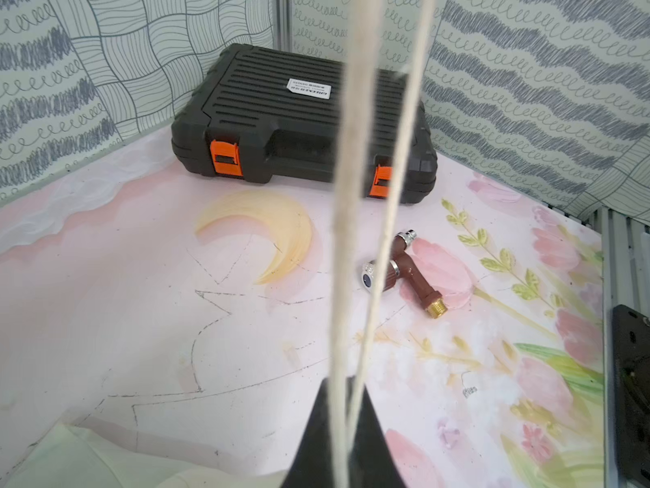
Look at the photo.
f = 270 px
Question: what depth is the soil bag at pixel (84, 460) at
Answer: 9.4 in.

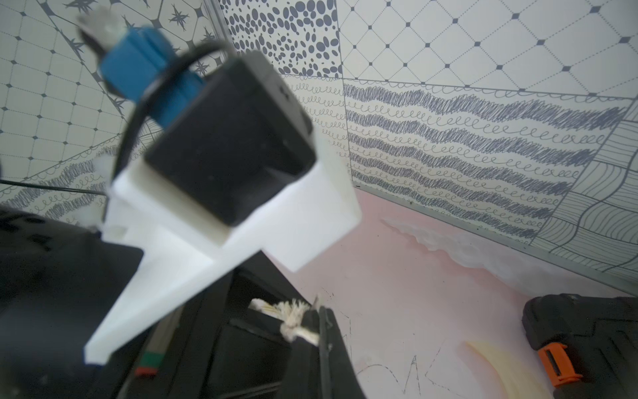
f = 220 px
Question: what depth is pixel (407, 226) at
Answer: 20.2 in.

